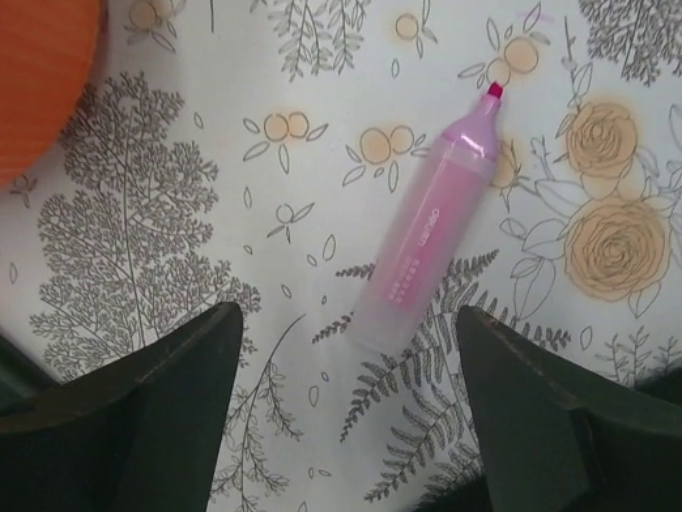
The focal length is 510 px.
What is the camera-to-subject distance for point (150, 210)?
0.19m

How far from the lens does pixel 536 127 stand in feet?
0.60

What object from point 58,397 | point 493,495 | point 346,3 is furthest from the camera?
point 346,3

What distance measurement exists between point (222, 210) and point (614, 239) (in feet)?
0.48

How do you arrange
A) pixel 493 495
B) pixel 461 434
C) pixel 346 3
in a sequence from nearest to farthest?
pixel 493 495 < pixel 346 3 < pixel 461 434

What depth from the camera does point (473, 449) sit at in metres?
0.21

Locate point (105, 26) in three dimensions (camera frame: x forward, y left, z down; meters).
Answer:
(0.183, 0.084, -0.082)

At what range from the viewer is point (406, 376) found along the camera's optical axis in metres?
0.20

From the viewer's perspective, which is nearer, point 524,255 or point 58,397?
point 58,397

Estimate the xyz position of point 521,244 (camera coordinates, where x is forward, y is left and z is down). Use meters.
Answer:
(0.191, -0.068, -0.004)

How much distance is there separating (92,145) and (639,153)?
202mm

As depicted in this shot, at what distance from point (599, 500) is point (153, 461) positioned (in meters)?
0.07

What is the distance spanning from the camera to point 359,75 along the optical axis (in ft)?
0.60

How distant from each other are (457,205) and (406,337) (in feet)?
0.18

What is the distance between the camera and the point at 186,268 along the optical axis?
0.646 feet

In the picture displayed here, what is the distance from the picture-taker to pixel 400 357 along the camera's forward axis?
0.20 meters

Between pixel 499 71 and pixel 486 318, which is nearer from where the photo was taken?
pixel 486 318

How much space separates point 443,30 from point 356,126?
0.04 m

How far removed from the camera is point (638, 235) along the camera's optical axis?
189mm

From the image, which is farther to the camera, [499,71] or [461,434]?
[461,434]

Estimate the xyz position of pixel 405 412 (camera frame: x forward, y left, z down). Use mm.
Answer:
(204, -26, 62)

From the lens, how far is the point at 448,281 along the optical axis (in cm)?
19.5

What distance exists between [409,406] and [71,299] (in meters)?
0.14
